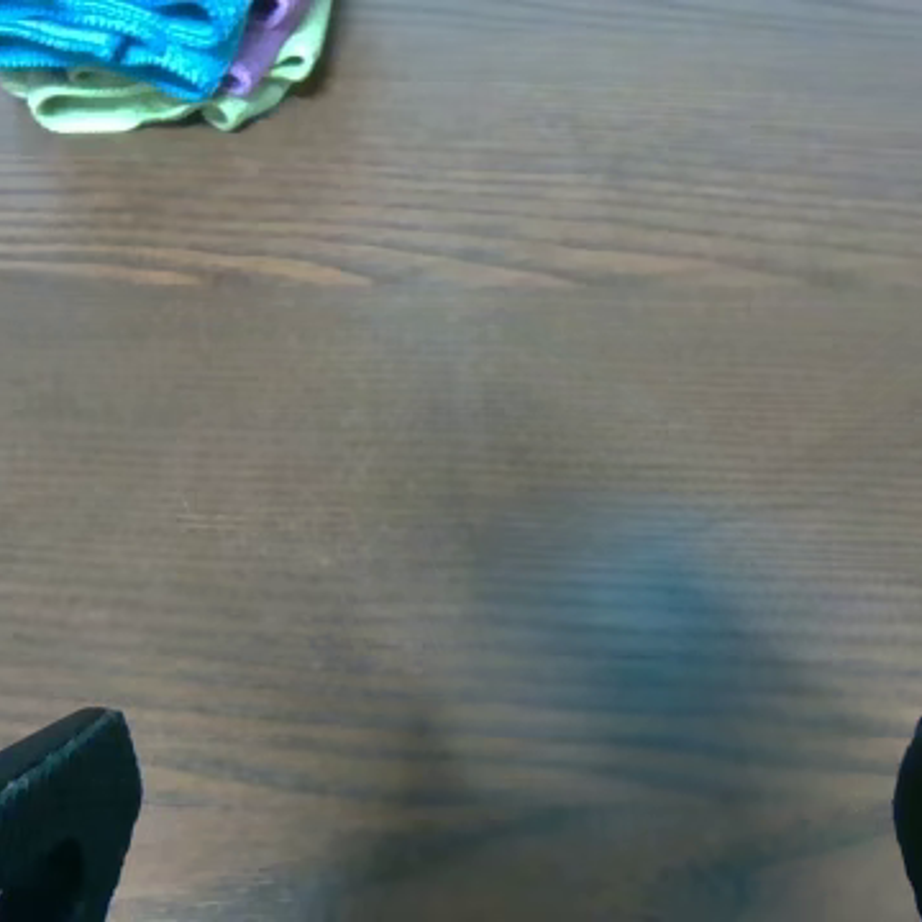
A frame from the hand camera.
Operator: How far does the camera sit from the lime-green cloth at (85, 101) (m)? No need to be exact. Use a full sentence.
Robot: The lime-green cloth appears at a camera distance of 0.34m.
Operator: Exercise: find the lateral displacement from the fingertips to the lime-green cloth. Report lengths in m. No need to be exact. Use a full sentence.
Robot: The lateral move that lines the hand up with the lime-green cloth is 0.18m to the left.
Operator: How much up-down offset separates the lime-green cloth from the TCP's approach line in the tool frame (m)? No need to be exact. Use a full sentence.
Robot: In the gripper's frame, the lime-green cloth sits relative to its pointing line, up or down, at 0.06m up.
